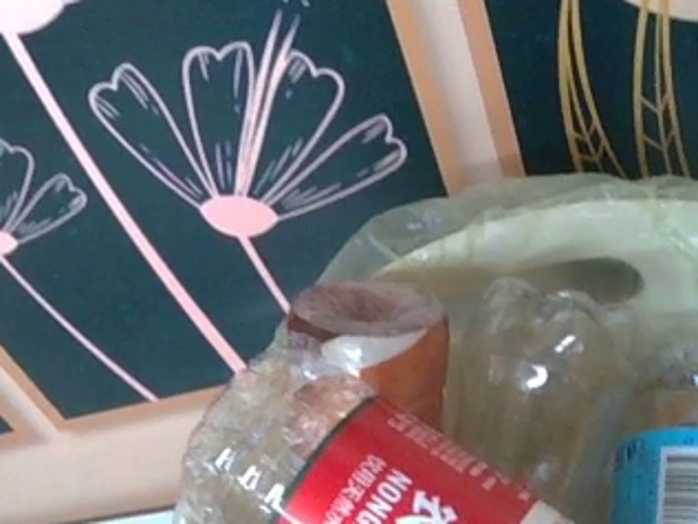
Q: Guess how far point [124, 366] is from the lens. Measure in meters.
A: about 0.578 m
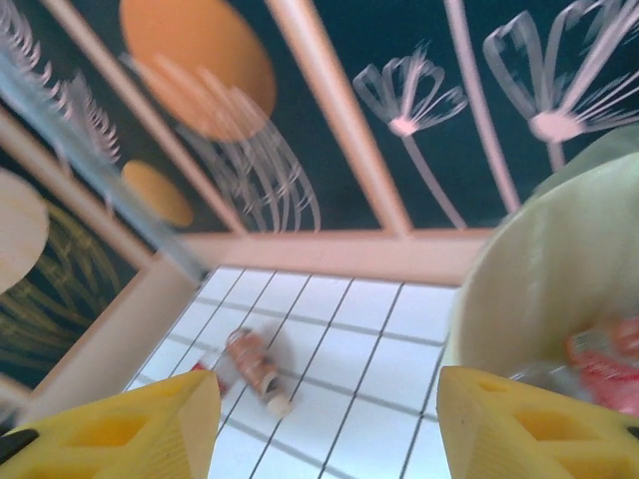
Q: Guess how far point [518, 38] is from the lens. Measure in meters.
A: about 0.328 m
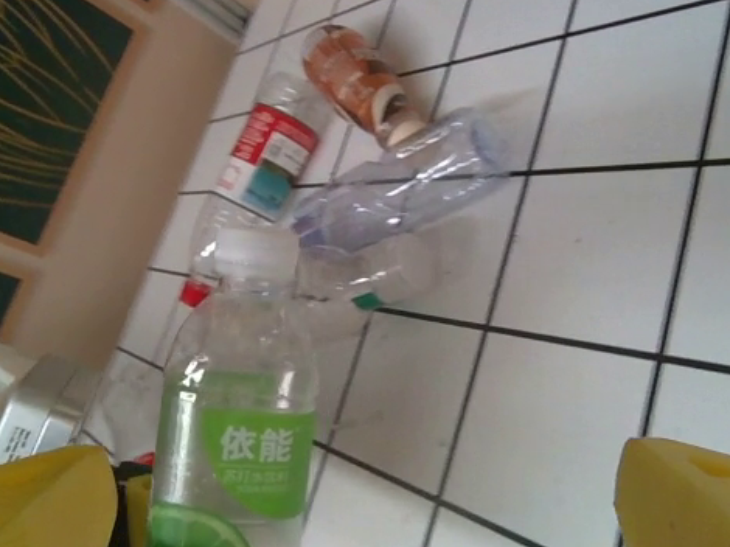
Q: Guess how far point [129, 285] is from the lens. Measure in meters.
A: about 0.775 m
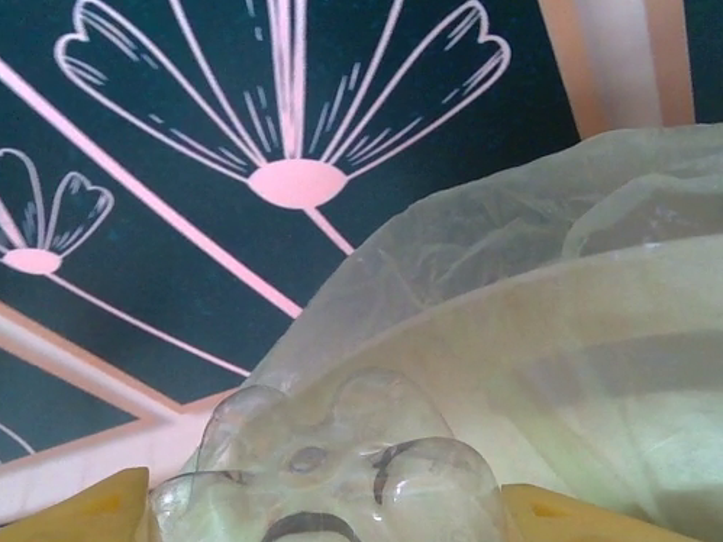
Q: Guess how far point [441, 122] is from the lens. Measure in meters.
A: about 0.240 m
